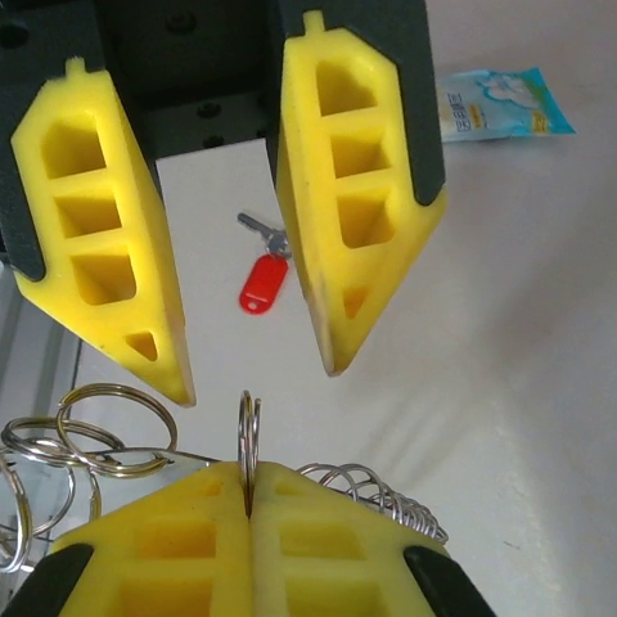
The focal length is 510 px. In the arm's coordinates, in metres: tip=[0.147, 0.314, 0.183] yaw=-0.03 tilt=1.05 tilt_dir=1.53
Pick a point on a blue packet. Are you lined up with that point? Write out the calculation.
Blue packet: pixel (482, 103)
Where the gripper would land if lowered straight down: (244, 579)
Error right in the picture ≈ 0.189 m
Error up in the picture ≈ 0.334 m
Picture right, in the arm's axes = (cos(yaw), sin(yaw)) = (cos(-0.03), sin(-0.03)) = (1.000, -0.030)
Picture up, in the arm's axes = (-sin(yaw), cos(yaw)) = (0.030, 1.000)
Move = error right × picture right + error up × picture up = 0.189 × (1.000, -0.030) + 0.334 × (0.030, 1.000) = (0.199, 0.328) m
Target = tip + move = (0.147, 0.314) + (0.199, 0.328) = (0.346, 0.642) m
Distance to move = √(0.199² + 0.328²) = 0.384 m
Lined up (within 0.02 m)? 0.384 ≥ 0.02, so no
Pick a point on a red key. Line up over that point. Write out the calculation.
Red key: pixel (265, 279)
Where the gripper would land if lowered straight down: (244, 579)
Error right in the picture ≈ 0.013 m
Error up in the picture ≈ 0.171 m
Picture right, in the arm's axes = (cos(yaw), sin(yaw)) = (cos(-0.03), sin(-0.03)) = (1.000, -0.030)
Picture up, in the arm's axes = (-sin(yaw), cos(yaw)) = (0.030, 1.000)
Move = error right × picture right + error up × picture up = 0.013 × (1.000, -0.030) + 0.171 × (0.030, 1.000) = (0.018, 0.171) m
Target = tip + move = (0.147, 0.314) + (0.018, 0.171) = (0.165, 0.485) m
Distance to move = √(0.018² + 0.171²) = 0.172 m
Lined up already (within 0.02 m)? 0.172 ≥ 0.02, so no
